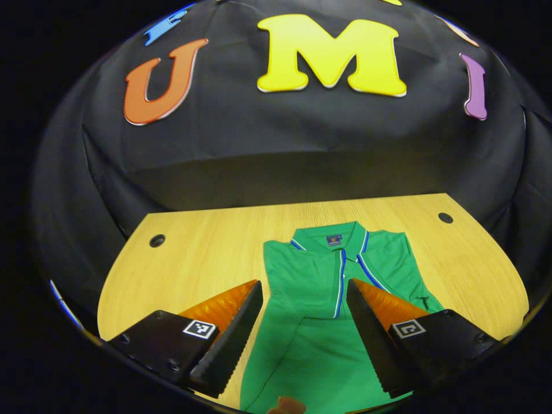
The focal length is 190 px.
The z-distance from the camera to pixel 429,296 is 19.5 cm.
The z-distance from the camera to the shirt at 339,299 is 24.4 cm.
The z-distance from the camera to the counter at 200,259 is 36.1 cm.
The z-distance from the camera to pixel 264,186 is 46.3 cm.
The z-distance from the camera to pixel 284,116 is 34.5 cm.
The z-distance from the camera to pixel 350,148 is 37.1 cm.
